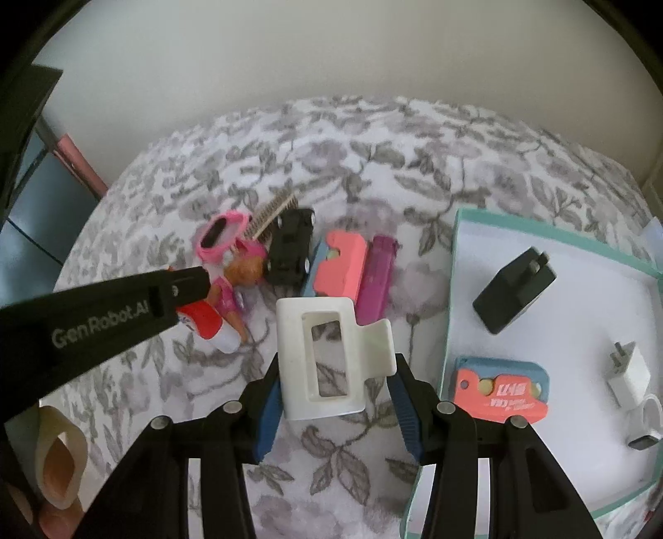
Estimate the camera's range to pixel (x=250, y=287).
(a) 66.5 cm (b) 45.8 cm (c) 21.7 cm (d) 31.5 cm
c

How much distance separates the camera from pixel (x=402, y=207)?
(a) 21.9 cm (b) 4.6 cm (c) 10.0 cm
a

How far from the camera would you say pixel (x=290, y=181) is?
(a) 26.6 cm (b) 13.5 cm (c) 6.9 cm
a

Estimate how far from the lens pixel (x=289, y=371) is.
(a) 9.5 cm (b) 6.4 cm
a

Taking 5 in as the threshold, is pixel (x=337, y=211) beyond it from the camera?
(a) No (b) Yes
b

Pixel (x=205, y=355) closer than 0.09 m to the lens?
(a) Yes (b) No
b

